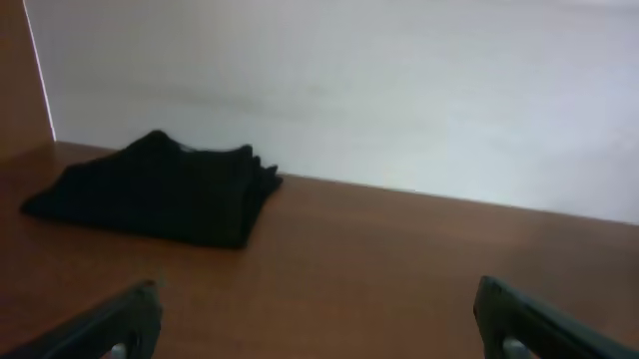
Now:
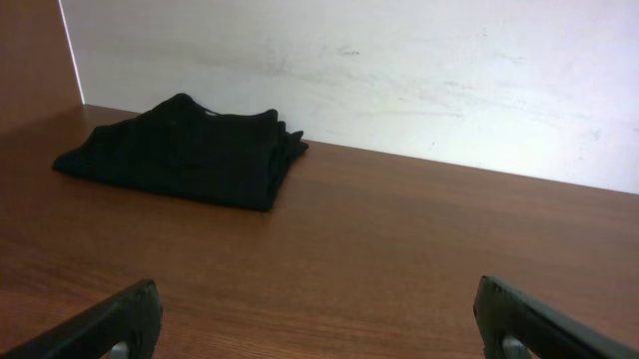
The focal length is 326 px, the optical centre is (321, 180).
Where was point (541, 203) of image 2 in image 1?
[507, 230]
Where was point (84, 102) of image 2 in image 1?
[55, 139]
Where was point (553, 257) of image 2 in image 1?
[519, 284]
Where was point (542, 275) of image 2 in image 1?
hidden
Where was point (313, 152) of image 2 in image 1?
[287, 185]
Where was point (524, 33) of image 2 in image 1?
[481, 73]
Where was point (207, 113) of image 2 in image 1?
[182, 149]
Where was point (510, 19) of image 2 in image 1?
[468, 60]
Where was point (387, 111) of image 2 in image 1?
[360, 144]
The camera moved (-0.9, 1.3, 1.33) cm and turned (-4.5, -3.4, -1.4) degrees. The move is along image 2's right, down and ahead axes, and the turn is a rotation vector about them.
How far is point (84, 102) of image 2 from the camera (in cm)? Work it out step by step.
Match in image 1: (55, 139)
Lens distortion: small
Corrected for the turn = (55, 139) rotated by (4.5, 3.4, 1.4) degrees = (84, 109)
Disparity in y = 109 - 102 = 7 px, too small to triangulate
Depth ~ 67.5 cm
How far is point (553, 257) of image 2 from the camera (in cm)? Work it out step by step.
Match in image 1: (519, 284)
Lens distortion: small
Corrected for the turn = (519, 284) rotated by (4.5, 3.4, 1.4) degrees = (539, 265)
Disparity in x = 539 - 553 = -14 px
Pixels from centre = 539 - 321 = 218 px
Depth = (focal length * move right - pixels from centre * move ahead) / disparity = (326 * (-0.9) - 218 * 1.33) / (-14) = (-293.4 - 289.94) / (-14) = -583.34 / (-14) = 41.7 cm
